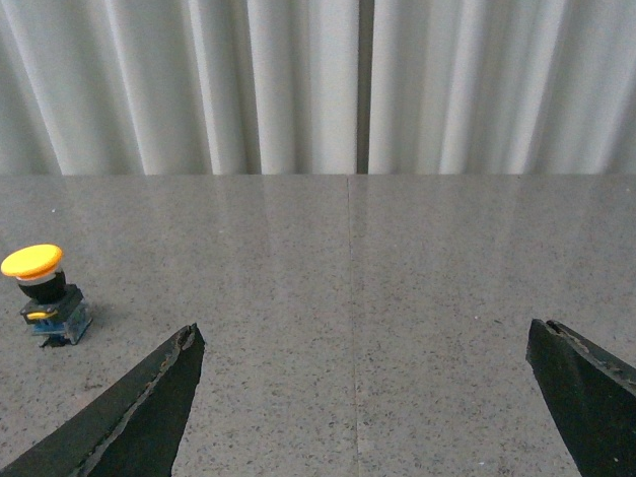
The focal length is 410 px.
1. Compute the norm of the vector from the spot at pixel (340, 338) to the yellow button at (42, 292). (Unit: millimeters) Answer in JSON.
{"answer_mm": 228}
2. distance from camera to the yellow button at (42, 292) (millimeters)? Answer in JSON.
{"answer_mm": 299}
3. From the camera's point of view, how much farther is the spot at pixel (532, 145) than the spot at pixel (602, 366) (millimeters)? Answer in JSON.
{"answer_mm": 557}
4. Let me check the distance from the spot at pixel (602, 366) to the spot at pixel (132, 46). (Unit: millimeters) Answer in JSON.
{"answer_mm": 657}
